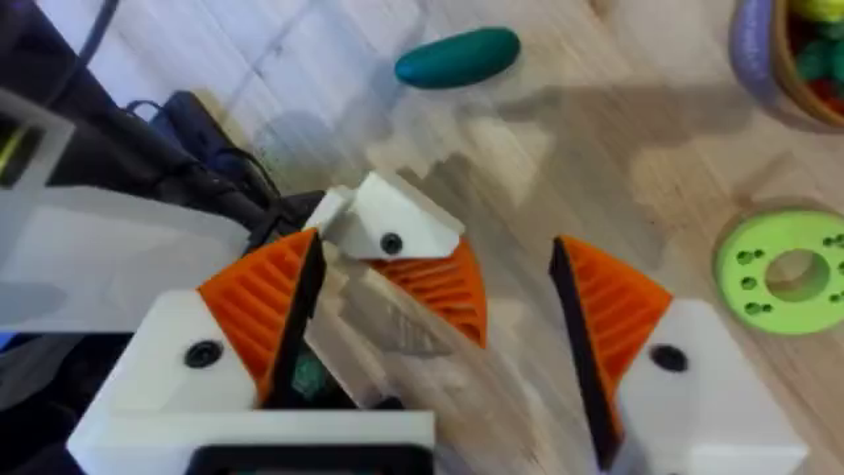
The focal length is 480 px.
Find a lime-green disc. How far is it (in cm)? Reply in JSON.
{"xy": [795, 308], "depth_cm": 32.6}
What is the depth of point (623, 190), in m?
0.357
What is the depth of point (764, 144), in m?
0.329
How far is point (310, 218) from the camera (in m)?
0.215
